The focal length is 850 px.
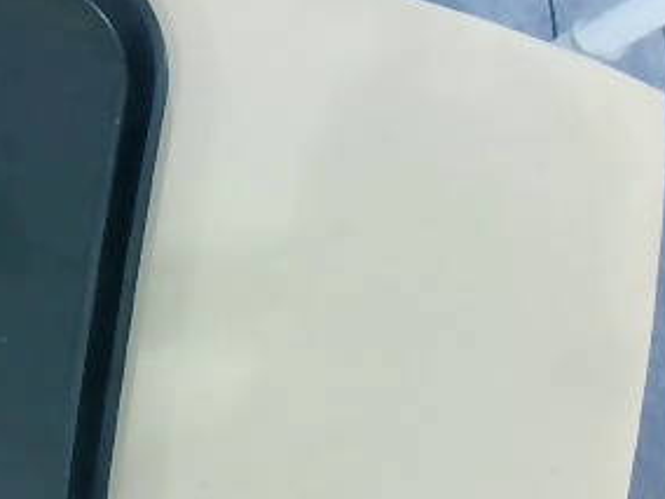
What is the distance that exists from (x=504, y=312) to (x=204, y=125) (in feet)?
0.477

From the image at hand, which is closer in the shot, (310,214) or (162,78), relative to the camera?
(162,78)

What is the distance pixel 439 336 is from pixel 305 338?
56mm

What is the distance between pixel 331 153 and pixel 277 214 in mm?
34

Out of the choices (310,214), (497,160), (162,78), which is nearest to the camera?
(162,78)

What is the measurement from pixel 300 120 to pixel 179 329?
0.097 m

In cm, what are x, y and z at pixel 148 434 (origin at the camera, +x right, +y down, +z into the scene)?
(-6.8, 6.8, 30.5)

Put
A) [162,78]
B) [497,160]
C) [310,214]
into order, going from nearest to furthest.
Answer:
[162,78] → [310,214] → [497,160]

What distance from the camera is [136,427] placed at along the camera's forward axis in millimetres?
303

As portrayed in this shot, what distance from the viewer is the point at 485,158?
0.362 metres

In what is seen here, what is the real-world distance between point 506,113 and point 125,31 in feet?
0.544

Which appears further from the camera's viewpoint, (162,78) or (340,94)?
(340,94)

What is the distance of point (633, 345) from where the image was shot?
0.372m

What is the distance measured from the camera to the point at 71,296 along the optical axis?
0.299m

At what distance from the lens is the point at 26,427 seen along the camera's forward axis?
0.287 meters

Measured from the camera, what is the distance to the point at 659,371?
1.374m

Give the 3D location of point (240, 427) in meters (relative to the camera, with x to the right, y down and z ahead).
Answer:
(-0.035, 0.067, 0.315)

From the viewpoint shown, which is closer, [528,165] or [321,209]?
[321,209]

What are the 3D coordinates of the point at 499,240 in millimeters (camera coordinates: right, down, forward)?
(71, -5, 358)

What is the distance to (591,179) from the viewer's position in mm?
377

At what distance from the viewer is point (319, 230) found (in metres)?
0.335

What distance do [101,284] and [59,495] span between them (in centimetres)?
7.9

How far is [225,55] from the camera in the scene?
1.098ft
